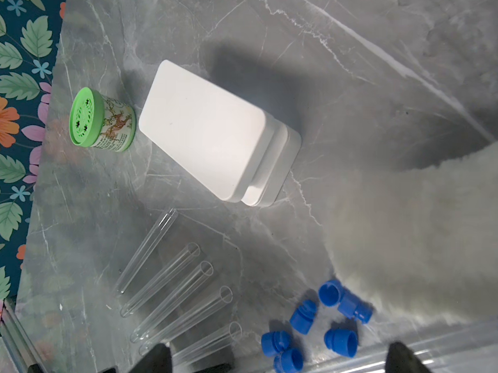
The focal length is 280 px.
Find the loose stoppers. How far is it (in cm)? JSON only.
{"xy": [340, 342], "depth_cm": 18.2}
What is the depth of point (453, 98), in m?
0.170
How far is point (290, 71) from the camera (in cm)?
23.7
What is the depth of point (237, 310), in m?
0.249
